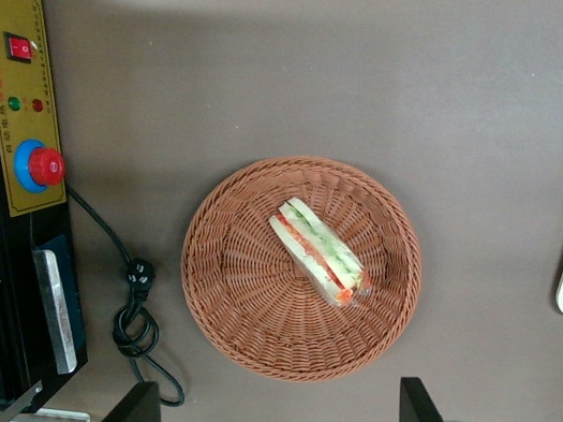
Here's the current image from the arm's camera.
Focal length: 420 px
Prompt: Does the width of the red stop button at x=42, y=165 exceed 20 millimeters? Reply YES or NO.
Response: YES

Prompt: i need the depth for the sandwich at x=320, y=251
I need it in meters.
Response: approx. 0.456 meters

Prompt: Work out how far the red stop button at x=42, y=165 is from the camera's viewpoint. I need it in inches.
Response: approx. 17.6 inches

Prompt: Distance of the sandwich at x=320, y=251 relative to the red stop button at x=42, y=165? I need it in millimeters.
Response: approx. 314 millimeters

